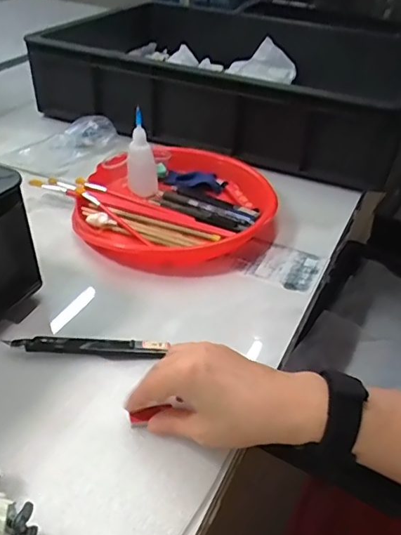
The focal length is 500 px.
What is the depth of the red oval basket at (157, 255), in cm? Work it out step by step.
Endpoints: (75, 200), (273, 228)
Actual span ~ 24.9 cm
Span in pixels = sqrt((273 - 75)**2 + (228 - 200)**2) = 200 px
Distance = focal length * actual span / span in pixels = 500 * 24.9 / 200 = 62.2 cm
